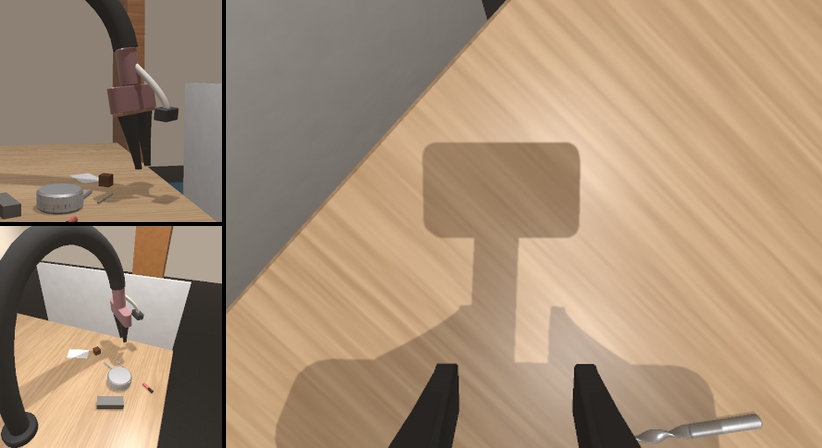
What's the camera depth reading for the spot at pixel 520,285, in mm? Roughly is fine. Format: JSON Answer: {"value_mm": 158}
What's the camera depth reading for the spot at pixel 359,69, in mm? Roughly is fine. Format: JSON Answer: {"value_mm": 628}
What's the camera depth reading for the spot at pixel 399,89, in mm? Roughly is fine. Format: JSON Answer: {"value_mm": 790}
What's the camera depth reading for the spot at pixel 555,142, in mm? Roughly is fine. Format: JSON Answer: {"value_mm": 152}
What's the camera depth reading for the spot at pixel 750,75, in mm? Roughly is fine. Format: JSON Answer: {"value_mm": 148}
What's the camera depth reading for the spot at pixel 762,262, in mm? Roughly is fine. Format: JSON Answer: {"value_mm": 155}
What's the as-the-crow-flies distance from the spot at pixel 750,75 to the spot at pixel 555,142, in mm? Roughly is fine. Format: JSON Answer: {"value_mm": 74}
